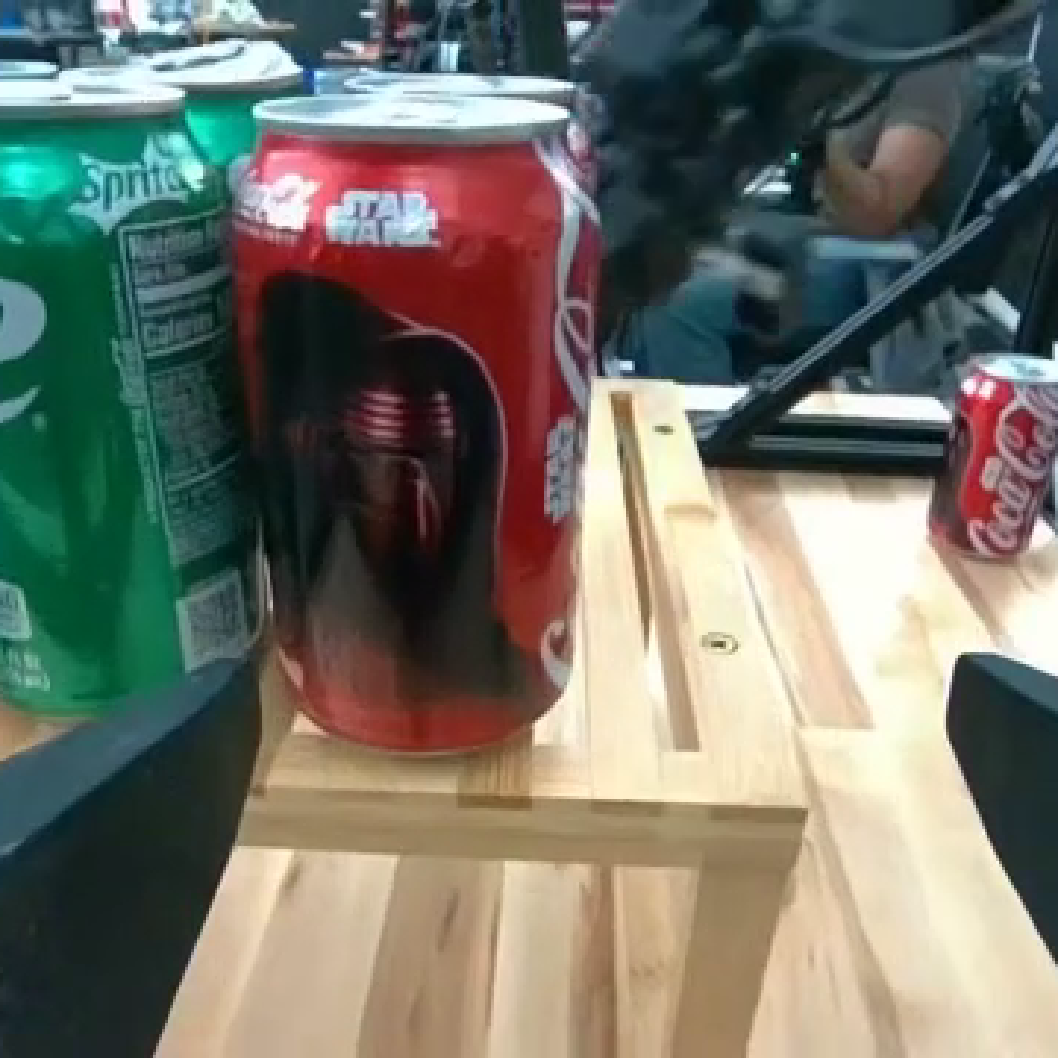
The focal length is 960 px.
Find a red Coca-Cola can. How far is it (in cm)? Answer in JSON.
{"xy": [1012, 395], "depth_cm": 57.2}
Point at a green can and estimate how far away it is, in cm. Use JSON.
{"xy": [33, 186], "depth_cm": 14.8}
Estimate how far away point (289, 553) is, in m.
0.175
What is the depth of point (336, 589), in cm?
17.1
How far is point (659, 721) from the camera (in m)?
0.219
